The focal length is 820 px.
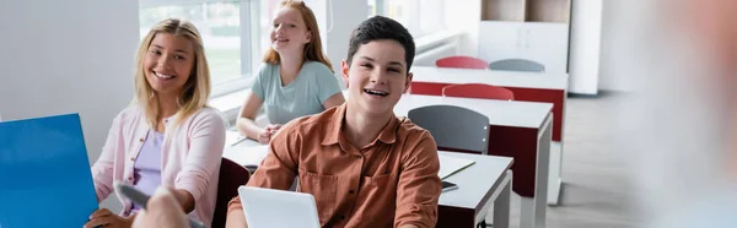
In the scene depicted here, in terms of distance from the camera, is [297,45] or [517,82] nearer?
[297,45]

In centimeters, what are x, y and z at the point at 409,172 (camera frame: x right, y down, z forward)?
(8, 12, 169)

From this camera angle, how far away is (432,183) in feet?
5.58

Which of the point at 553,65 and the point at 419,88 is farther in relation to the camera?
the point at 553,65

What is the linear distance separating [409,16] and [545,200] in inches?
158

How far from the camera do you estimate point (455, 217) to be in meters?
2.02

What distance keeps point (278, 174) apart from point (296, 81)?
130 cm

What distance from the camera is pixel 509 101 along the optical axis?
3791 mm

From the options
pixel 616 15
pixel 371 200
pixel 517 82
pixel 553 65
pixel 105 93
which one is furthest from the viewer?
pixel 553 65

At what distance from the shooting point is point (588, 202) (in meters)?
4.33

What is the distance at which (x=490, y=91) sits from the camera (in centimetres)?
400

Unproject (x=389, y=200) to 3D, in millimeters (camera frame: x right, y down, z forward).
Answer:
(45, 182, 1718)

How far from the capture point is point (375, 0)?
665 cm

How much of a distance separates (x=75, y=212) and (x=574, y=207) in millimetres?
3810

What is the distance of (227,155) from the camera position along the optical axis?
261 cm

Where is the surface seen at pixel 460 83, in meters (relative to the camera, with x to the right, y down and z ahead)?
(0.49, -0.16, 4.35)

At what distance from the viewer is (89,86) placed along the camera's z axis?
8.80 ft

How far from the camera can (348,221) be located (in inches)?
67.4

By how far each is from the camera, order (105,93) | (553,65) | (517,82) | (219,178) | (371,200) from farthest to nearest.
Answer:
(553,65) → (517,82) → (105,93) → (219,178) → (371,200)

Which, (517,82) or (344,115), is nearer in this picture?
(344,115)

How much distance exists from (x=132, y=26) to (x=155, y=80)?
3.49 ft

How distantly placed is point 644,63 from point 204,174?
1.73 m

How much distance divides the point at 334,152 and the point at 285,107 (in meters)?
1.31
